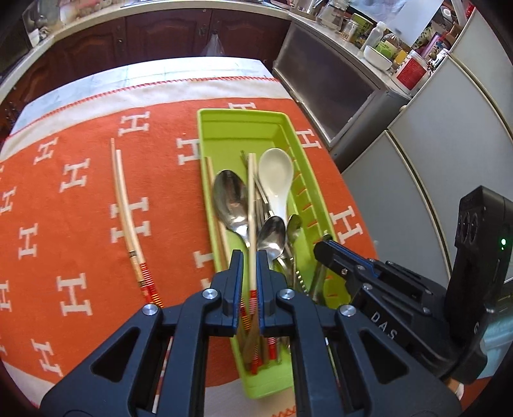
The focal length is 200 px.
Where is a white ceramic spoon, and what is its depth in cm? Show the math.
Position in the image: (275, 164)
Edges: (271, 210), (278, 148)
Span in the image = sqrt((278 - 271)**2 + (210 - 148)**2) = 62 px
Physical span ~ 7.3 cm
Depth = focal length * physical span / span in the image = 200 * 7.3 / 62 = 23.5 cm
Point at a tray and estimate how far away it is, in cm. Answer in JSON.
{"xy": [228, 132], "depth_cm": 25.1}
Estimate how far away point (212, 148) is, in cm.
24.5
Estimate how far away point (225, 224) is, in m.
0.199
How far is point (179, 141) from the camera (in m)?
0.241
